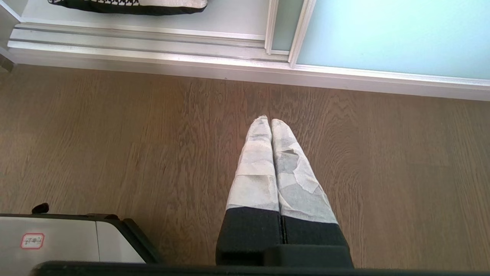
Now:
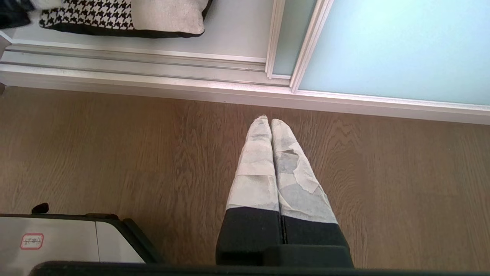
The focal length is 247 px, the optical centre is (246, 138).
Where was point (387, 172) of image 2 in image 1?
[382, 144]
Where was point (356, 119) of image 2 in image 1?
[353, 95]
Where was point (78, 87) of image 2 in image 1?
[84, 64]
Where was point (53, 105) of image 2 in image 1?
[60, 82]
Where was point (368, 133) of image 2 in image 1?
[364, 108]
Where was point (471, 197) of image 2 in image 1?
[462, 167]
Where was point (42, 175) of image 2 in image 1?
[50, 147]
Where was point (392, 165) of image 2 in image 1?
[387, 138]
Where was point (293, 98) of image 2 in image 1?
[292, 73]
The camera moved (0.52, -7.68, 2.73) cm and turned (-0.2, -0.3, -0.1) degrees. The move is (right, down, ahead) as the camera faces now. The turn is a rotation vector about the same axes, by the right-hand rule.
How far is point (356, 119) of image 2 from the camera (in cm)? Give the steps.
Same point in image 1: (353, 95)
Lens distortion: small
Without the rotation = (353, 95) rotated by (0.2, 0.3, 0.1) degrees = (355, 94)
Disparity in y = 94 − 119 = -25 px
Pixels from centre = 94 − 138 = -44 px
Depth = (focal length × move down − pixels from centre × move ahead) ÷ disparity = (247 × (-7.68) − (-44) × 2.73) ÷ (-25) = (-1896.96 − (-120.12)) ÷ (-25) = -1776.84 ÷ (-25) = 71.1 cm
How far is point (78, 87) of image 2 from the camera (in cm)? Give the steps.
Same point in image 1: (84, 64)
Lens distortion: small
Without the rotation = (84, 64) rotated by (0.2, 0.3, 0.1) degrees = (86, 63)
Disparity in y = 63 − 87 = -24 px
Pixels from centre = 63 − 138 = -75 px
Depth = (focal length × move down − pixels from centre × move ahead) ÷ disparity = (247 × (-7.68) − (-75) × 2.73) ÷ (-24) = (-1896.96 − (-204.75)) ÷ (-24) = -1692.21 ÷ (-24) = 70.5 cm
